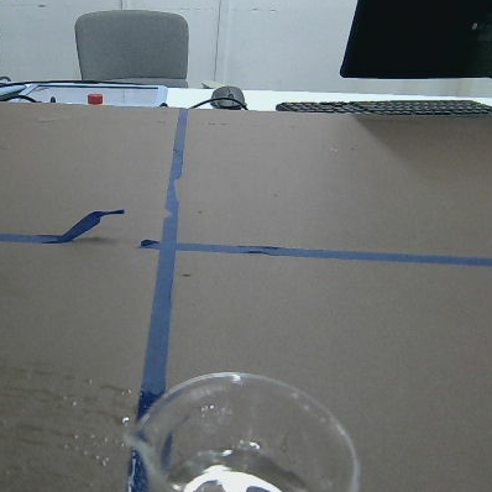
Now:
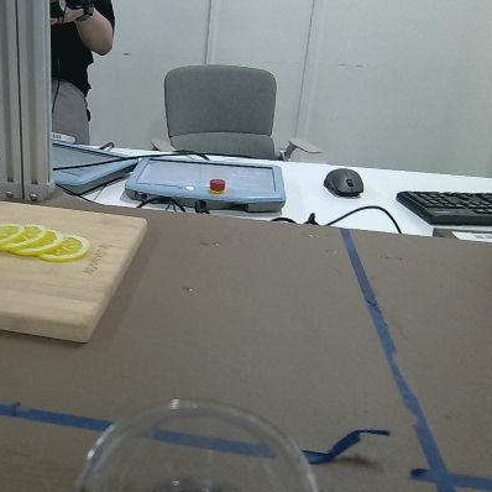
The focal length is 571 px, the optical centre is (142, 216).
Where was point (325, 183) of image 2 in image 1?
[210, 100]
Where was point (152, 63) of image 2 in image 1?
[69, 14]
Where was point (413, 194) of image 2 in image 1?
[290, 104]
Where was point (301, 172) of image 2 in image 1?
[189, 94]
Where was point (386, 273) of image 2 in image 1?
[204, 133]
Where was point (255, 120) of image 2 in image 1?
[168, 63]
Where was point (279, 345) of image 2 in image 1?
[70, 178]
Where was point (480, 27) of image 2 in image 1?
out of view
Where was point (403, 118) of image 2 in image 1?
[317, 59]
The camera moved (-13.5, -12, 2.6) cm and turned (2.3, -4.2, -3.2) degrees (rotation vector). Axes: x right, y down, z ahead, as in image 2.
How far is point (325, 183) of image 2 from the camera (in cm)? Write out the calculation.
Same point in image 1: (210, 100)
Lens distortion: small
Corrected for the turn = (210, 100) rotated by (-2.3, 4.2, 3.2) degrees = (258, 128)
Shift in x = 258 - 325 = -67 px
Pixels from centre = 258 - 142 = 116 px
Depth = (focal length * move right - pixels from centre * move ahead) / shift = (571 * (-13.5) - 116 * 2.6) / (-67) = (-7708.5 - 301.6) / (-67) = -8010.1 / (-67) = 119.6 cm
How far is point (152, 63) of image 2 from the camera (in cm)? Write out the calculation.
Same point in image 1: (69, 14)
Lens distortion: small
Corrected for the turn = (69, 14) rotated by (-2.3, 4.2, 3.2) degrees = (122, 38)
Shift in x = 122 - 152 = -30 px
Pixels from centre = 122 - 142 = -20 px
Depth = (focal length * move right - pixels from centre * move ahead) / shift = (571 * (-13.5) - (-20) * 2.6) / (-30) = (-7708.5 - (-52)) / (-30) = -7656.5 / (-30) = 255.2 cm
